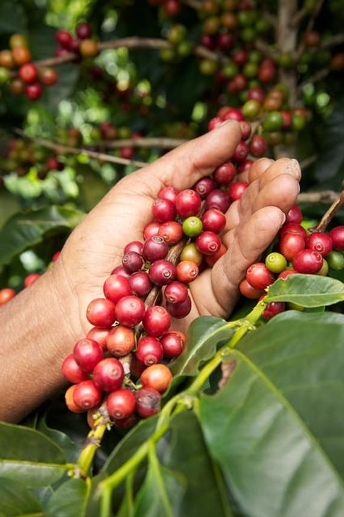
### Depth comparison between the coffee cherry at pixel (156, 321) and the twig at pixel (79, 151): which is farther?
the twig

### Depth check: is the spot at (63, 312) in front of the large green leaf at pixel (201, 344) from the camera's point of view?
no

### Roughly how far is the large green leaf at pixel (201, 344) from the twig at pixel (79, 151) in the actual scene, in centimetres?
27.3 cm

### Okay, how far behind the spot at (266, 387) does the spot at (254, 66) sit, in centimetres?
29.9 cm

### Quick one: depth of the green leaf at pixel (306, 290), in centimetres?
34.6 cm

